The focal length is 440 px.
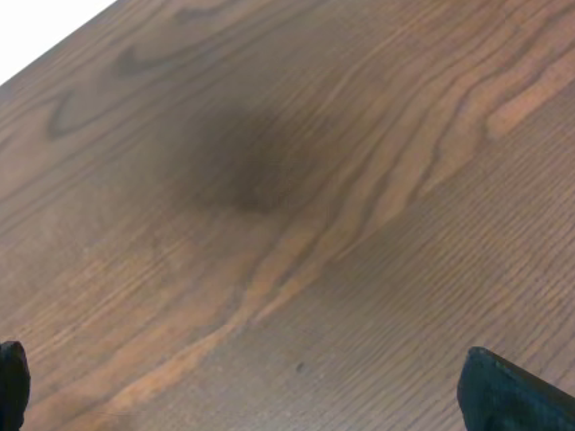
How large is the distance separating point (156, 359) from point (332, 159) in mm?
204

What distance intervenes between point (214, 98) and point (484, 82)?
0.220 m

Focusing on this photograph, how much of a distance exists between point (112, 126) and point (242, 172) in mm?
136

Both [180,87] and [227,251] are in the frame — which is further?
[180,87]

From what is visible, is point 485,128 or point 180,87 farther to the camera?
point 180,87

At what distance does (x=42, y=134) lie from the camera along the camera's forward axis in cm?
39.3

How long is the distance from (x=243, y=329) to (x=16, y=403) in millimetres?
235

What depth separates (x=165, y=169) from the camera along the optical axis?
0.366 metres

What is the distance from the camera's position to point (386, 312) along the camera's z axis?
1.014 feet

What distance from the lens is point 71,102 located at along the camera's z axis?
0.402 metres

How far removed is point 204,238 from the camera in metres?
0.341

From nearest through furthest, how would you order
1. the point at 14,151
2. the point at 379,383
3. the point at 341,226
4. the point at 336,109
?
the point at 379,383
the point at 341,226
the point at 336,109
the point at 14,151

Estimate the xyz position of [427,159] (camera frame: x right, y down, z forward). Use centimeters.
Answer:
(10.5, -4.3, 34.3)

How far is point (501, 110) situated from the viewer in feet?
1.146

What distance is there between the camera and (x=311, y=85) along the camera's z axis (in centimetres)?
37.7

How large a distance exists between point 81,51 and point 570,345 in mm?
477

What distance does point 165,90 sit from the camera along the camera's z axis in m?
0.393

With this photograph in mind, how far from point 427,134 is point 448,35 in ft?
0.312

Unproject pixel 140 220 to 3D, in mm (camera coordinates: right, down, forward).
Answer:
(-123, 4, 353)

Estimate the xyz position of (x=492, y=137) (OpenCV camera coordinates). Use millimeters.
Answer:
(152, -58, 343)

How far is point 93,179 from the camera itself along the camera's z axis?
0.371m

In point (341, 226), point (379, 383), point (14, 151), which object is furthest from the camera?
point (14, 151)
